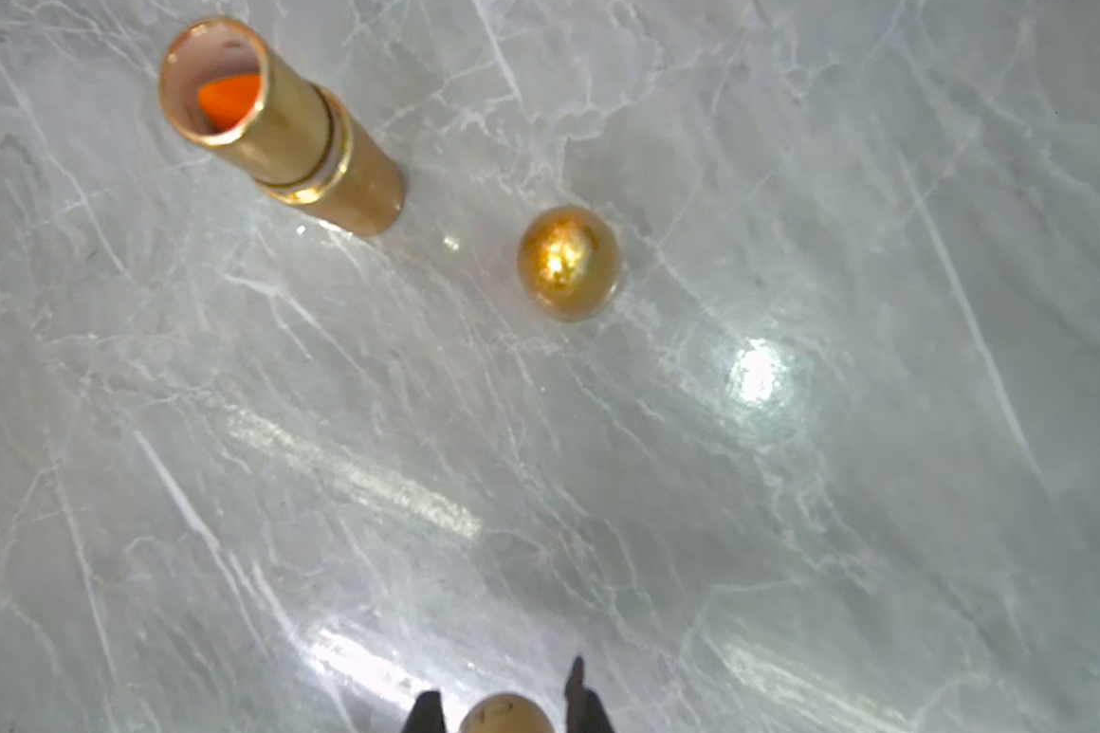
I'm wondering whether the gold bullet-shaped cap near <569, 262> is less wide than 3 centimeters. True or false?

True.

